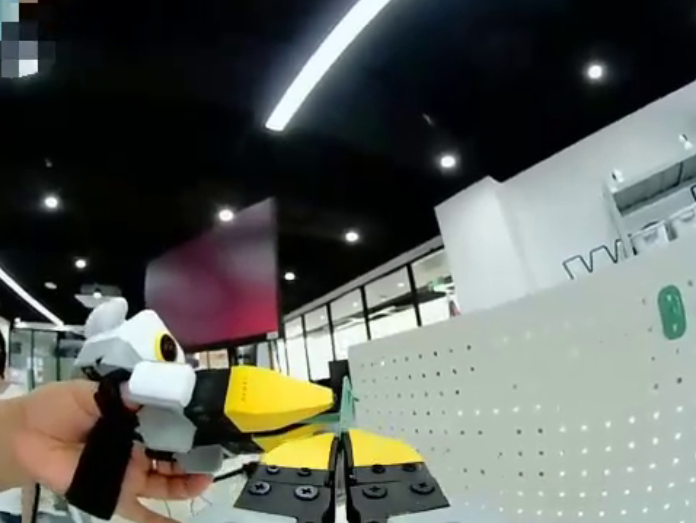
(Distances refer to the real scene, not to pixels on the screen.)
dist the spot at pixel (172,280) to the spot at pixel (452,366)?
0.9m.
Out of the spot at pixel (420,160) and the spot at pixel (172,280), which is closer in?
The spot at pixel (172,280).
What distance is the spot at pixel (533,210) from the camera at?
2.4m.
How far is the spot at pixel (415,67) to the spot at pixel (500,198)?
1.4m.
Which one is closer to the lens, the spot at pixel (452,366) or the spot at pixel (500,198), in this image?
The spot at pixel (452,366).
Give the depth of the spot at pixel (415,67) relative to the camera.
2.0m.
